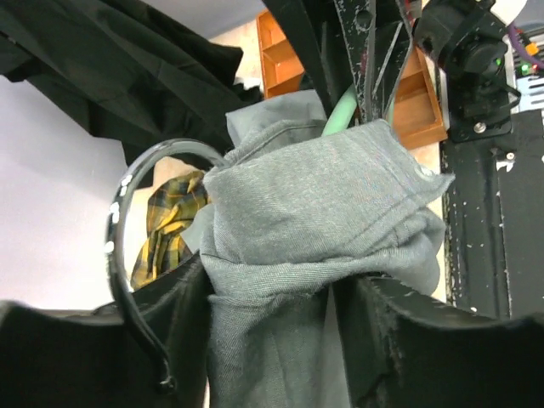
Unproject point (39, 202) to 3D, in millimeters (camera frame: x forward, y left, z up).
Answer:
(700, 505, 4)

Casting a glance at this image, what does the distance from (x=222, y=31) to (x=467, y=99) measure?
1.854ft

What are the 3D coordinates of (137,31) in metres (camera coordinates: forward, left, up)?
(0.369, 0.156, 0.195)

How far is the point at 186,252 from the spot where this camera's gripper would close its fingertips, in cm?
48.5

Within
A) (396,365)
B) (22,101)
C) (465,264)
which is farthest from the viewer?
(22,101)

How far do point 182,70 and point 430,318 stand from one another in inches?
17.07

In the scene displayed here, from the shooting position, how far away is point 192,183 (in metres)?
0.618

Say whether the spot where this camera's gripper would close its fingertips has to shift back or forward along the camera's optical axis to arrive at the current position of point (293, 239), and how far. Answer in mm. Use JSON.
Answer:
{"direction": "back", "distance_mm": 46}

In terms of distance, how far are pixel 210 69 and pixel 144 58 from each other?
0.171 m

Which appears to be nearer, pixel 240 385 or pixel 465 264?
pixel 240 385

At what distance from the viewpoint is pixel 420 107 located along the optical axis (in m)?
0.483

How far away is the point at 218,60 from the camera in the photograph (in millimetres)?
534

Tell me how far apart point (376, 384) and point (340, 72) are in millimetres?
161

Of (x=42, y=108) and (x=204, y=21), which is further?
(x=204, y=21)

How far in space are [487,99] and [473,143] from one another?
0.058m

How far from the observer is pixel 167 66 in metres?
0.393

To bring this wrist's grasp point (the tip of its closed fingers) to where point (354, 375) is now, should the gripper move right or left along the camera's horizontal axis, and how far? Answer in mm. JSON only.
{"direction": "right", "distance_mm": 25}

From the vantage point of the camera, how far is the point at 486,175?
426 millimetres

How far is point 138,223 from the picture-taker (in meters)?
0.806

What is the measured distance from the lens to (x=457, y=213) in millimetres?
438

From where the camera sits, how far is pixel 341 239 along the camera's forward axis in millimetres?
104

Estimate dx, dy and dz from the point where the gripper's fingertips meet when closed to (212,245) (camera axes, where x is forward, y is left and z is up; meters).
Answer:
(-0.026, 0.024, 0.004)

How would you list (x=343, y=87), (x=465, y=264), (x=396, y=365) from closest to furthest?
(x=396, y=365) → (x=343, y=87) → (x=465, y=264)

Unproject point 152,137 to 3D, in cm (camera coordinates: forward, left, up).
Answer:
(76.1, 28.5, 15.5)

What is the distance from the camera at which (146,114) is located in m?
0.479

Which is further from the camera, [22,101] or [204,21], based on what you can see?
[204,21]

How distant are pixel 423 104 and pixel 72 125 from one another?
29.49 inches
